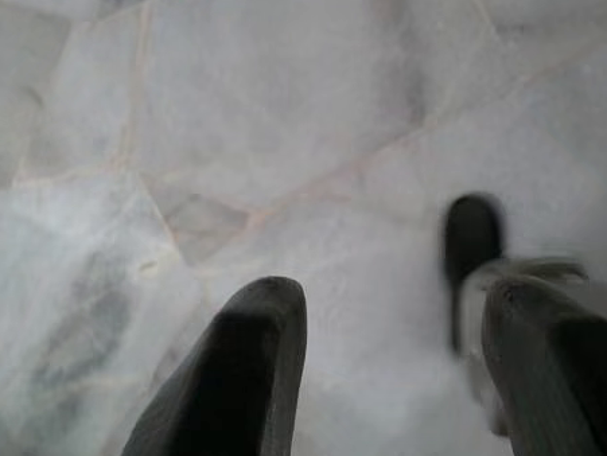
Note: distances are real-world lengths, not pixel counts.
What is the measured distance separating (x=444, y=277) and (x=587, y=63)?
301 millimetres

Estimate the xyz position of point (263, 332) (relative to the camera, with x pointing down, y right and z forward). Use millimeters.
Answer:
(14, -5, 74)

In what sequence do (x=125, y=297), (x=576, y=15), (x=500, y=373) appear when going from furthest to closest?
(x=125, y=297), (x=576, y=15), (x=500, y=373)

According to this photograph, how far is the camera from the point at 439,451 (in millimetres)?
657

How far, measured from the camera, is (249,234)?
68.9cm

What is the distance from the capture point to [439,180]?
646 millimetres

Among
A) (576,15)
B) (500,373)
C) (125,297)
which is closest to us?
(500,373)

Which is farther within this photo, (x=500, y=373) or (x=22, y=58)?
(x=22, y=58)

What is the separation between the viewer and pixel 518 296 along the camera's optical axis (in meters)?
0.087

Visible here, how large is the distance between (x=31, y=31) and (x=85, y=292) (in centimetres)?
33.8

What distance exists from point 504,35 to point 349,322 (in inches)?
15.31

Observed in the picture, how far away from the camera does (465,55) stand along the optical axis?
25.27 inches

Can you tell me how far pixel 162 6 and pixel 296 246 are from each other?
0.341 m

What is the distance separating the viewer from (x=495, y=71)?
63.6cm

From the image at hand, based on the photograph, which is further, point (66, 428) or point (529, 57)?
point (66, 428)

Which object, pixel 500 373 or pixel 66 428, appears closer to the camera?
pixel 500 373

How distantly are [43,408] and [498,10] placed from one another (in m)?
0.768

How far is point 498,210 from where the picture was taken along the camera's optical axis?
63.5 cm

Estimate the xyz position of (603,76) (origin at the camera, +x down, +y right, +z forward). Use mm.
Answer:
(-179, 351, 616)

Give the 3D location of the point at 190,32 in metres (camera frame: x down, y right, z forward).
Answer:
(-0.239, -0.137, 0.701)

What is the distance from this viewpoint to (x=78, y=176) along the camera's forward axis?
2.395 feet

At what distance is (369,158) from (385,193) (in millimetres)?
46

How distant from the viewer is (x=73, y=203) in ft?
2.403
